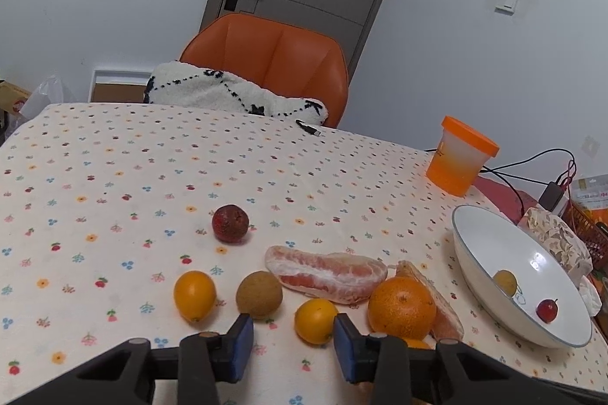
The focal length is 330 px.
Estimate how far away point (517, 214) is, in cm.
52.7
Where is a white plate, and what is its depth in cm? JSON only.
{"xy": [473, 267], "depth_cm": 23.6}
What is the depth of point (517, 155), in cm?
85.8
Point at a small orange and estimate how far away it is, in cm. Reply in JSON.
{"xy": [315, 322], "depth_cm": 16.5}
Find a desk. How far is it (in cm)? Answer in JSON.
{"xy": [80, 179], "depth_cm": 22.0}
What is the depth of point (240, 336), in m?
0.119
